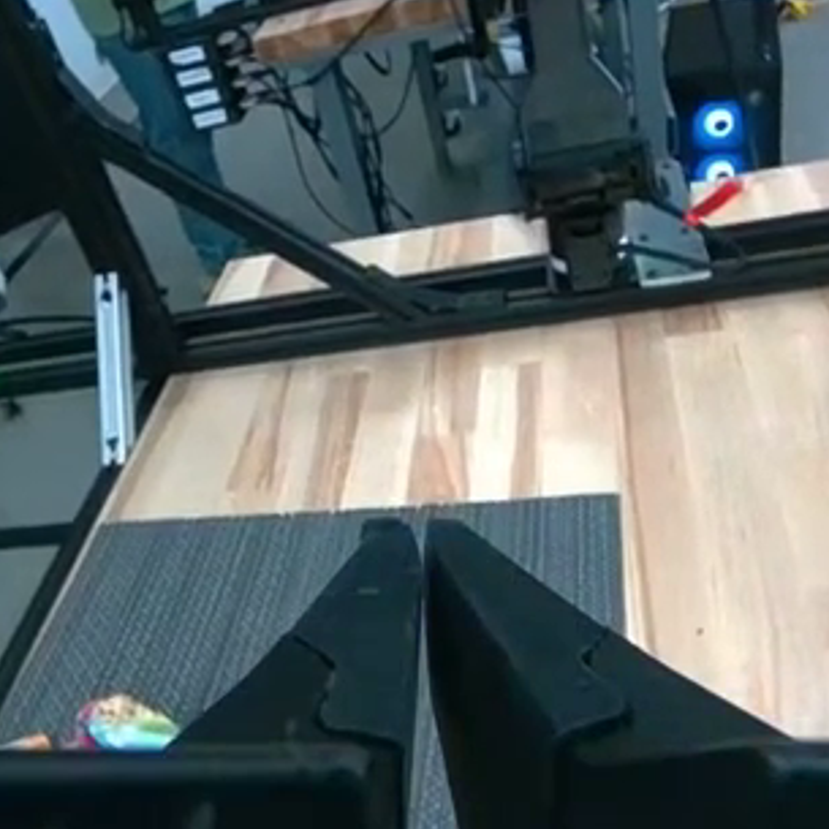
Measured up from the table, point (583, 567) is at 0.0 cm.
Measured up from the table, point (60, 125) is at 22.5 cm.
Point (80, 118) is 22.5 cm above the table.
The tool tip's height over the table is 31.2 cm.
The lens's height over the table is 39.4 cm.
